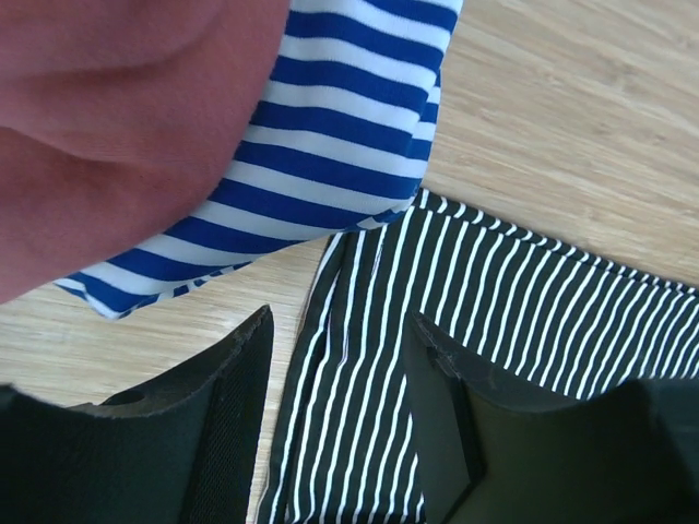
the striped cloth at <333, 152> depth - 0.092 m
